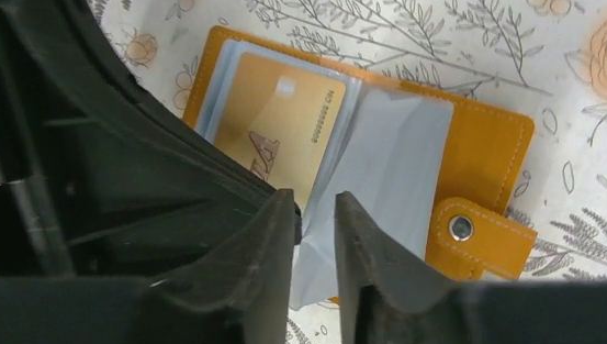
Distance of the spot at x=83, y=11 from the lens? Answer in a sentence. -> The estimated depth of the spot at x=83, y=11 from the camera is 0.16 metres.
For the log: distance between the spot at x=572, y=226 and the spot at x=344, y=33? Answer in a sentence. -> The distance from the spot at x=572, y=226 to the spot at x=344, y=33 is 0.13 metres.
Is the distance from the camera to the spot at x=572, y=226 smaller than the distance from the camera to the spot at x=150, y=89? (Y/N) -> Y
Along the viewing direction, how far away is the spot at x=480, y=35? Answer in a sentence. -> The distance from the camera to the spot at x=480, y=35 comes out to 0.21 metres.
How far does the spot at x=344, y=33 lie from the point of view of this shot? Answer in a sentence. -> The spot at x=344, y=33 appears at a camera distance of 0.22 metres.
The spot at x=565, y=190 and the spot at x=153, y=70: which one is nearer to the camera? Answer in a sentence. -> Looking at the spot at x=565, y=190 and the spot at x=153, y=70, what sits nearer the lens is the spot at x=565, y=190.
